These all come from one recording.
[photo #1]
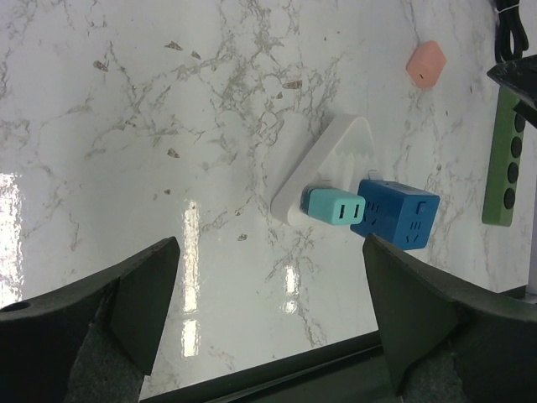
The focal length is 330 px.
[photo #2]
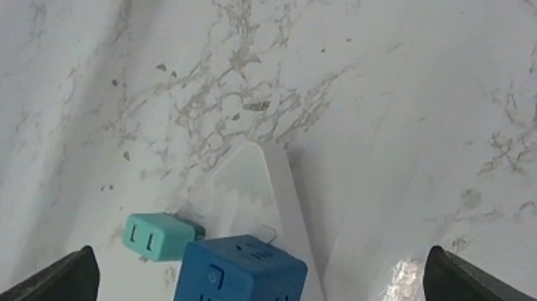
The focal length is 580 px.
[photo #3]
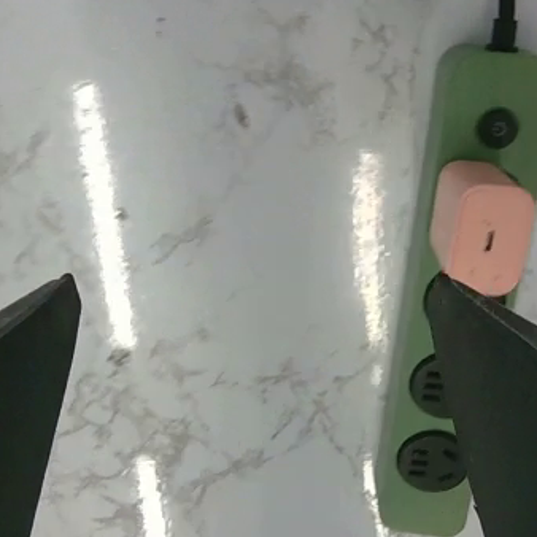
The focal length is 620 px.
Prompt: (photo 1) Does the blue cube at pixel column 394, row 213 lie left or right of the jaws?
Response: Right!

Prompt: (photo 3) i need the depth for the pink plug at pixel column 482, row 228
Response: 8.9 in.

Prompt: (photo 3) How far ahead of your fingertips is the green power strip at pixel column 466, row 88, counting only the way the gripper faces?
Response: 4.8 in.

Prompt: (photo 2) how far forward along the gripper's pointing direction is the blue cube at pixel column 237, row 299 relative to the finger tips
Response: Roughly 3.6 in.

